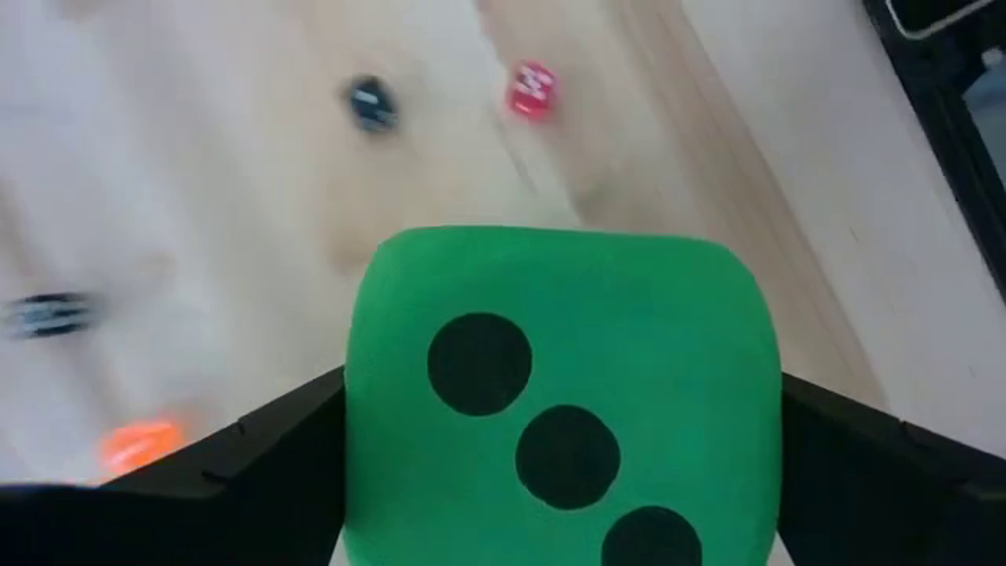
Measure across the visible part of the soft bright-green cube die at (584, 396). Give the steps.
Real span ~ 7.2 cm
Edges: (348, 396), (780, 396)
Span in pixels = 780 - 348 = 432 px
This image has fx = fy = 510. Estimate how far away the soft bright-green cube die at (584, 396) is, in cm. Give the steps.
Depth = focal length * real span / span in pixels = 510 * 7.2 / 432 = 8.5 cm
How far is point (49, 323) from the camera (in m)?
0.17
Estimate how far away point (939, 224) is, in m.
0.20
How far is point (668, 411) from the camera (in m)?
0.08
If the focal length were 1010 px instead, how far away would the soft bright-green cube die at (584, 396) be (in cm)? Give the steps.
Depth = focal length * real span / span in pixels = 1010 * 7.2 / 432 = 16.8 cm
